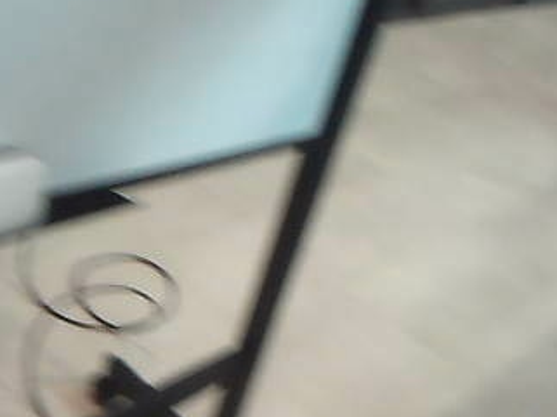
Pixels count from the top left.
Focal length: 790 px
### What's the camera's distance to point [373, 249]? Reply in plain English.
The distance between the lens and point [373, 249] is 2.03 m.

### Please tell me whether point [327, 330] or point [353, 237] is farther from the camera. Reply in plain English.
Out of point [327, 330] and point [353, 237], the one further from the camera is point [353, 237].

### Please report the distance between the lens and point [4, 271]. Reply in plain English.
The depth of point [4, 271] is 1.60 m.

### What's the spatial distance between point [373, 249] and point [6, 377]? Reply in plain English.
The real-world distance between point [373, 249] and point [6, 377] is approximately 1.00 m.

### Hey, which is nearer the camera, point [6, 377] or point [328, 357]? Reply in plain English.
Point [6, 377] and point [328, 357] differ in depth, and the closer of them is point [6, 377].

